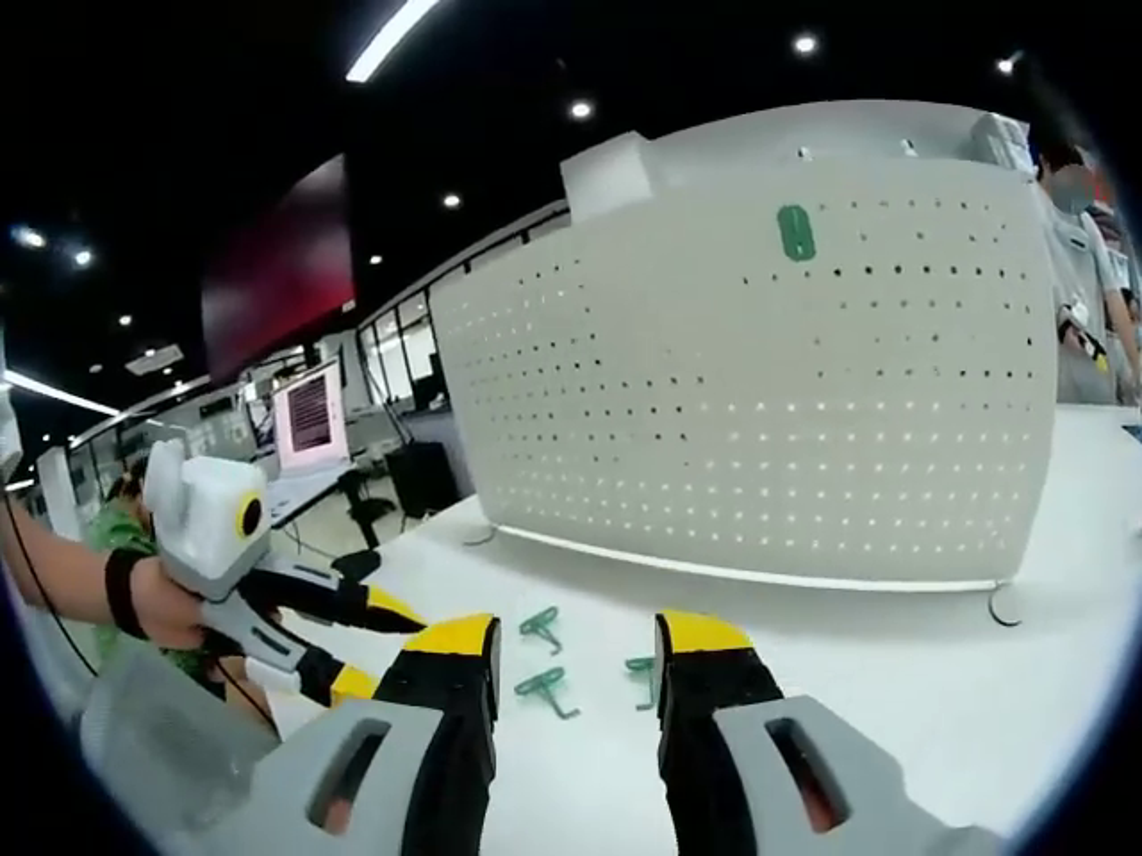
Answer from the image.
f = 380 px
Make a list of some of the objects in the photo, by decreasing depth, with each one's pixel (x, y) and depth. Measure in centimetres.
black office chair: [364, 510], 85.3 cm
laptop: [311, 437], 73.3 cm
green plastic clip: [537, 625], 33.5 cm
green plastic clip: [541, 683], 25.5 cm
white pegboard: [810, 373], 24.9 cm
green plastic clip: [794, 227], 21.6 cm

